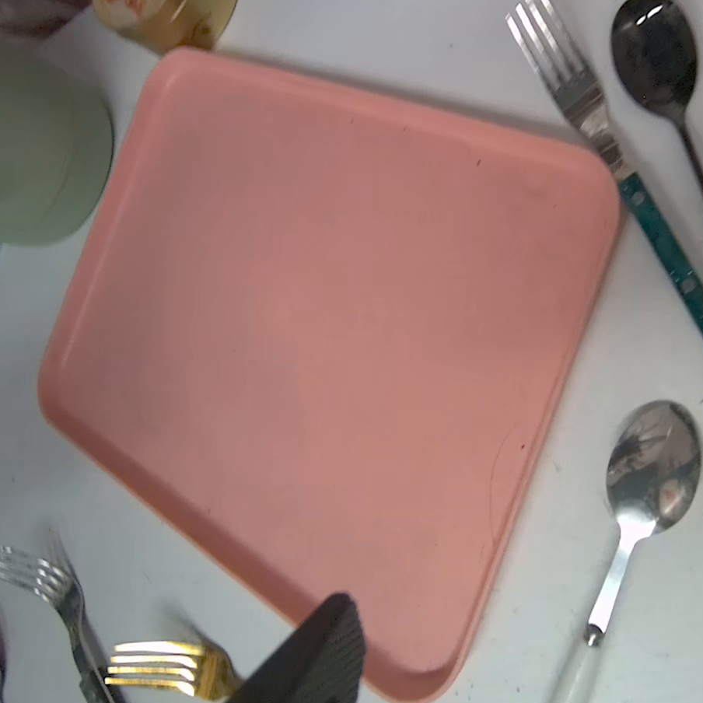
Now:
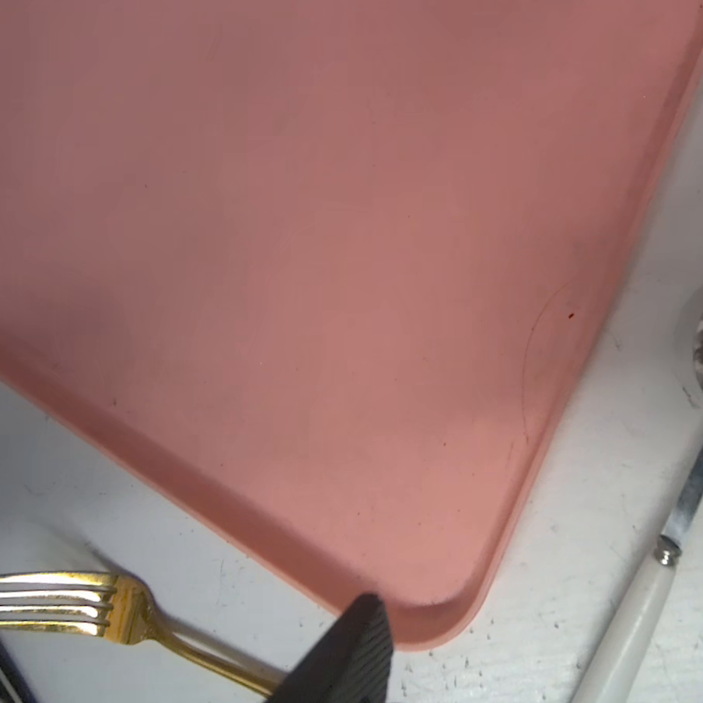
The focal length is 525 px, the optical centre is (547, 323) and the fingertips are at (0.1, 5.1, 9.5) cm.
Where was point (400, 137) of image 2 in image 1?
[404, 316]
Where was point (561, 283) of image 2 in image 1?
[515, 422]
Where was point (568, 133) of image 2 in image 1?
[518, 312]
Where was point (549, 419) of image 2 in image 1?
[507, 524]
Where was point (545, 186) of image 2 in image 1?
[502, 350]
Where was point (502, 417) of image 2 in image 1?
[475, 523]
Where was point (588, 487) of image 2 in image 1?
[538, 579]
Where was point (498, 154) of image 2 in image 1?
[470, 327]
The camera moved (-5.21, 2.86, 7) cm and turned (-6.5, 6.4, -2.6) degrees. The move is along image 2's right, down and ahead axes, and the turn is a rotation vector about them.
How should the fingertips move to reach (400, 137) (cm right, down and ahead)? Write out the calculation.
Match in image 1: (404, 316)
Lens distortion: small, but non-square pixels can throw off triangulation
Depth by eye ≈ 21.0 cm
Right of the camera ≈ -5.9 cm
Down from the camera ≈ -7.0 cm
Offset = (right, down, depth) − fingertips = (-5.9, -7.0, 21.0) − (0.1, 5.1, 9.5) = (-6.0, -12.1, 11.5) cm
Would the fingertips close on that exact spot? no
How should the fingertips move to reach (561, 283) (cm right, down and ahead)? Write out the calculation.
Match in image 1: (515, 422)
Lens distortion: small
With the camera's turn undone = (515, 422) rotated by (6.5, -6.4, 2.6) degrees = (453, 359)
Shift in x = 453 − 561 = -108 px
Pixels from centre = 453 − 547 = -94 px
Depth = (focal length × move right − pixels from centre × move ahead) ÷ shift = (525 × (-5.21) − (-94) × 7) ÷ (-108) = (-2735.25 − (-658)) ÷ (-108) = -2077.25 ÷ (-108) = 19.2 cm
Right of the camera = (x − centre x) × depth ÷ focal length = (561 − 547) × 19.2 ÷ 525 = 0.5 cm
Down from the camera = (y − centre y) × depth ÷ focal length = (283 − 323) × 19.2 ÷ 525 = -1.5 cm
Offset = (right, down, depth) − fingertips = (0.5, -1.5, 19.2) − (0.1, 5.1, 9.5) = (0.4, -6.6, 9.7) cm
Would the fingertips close on that exact spot? no
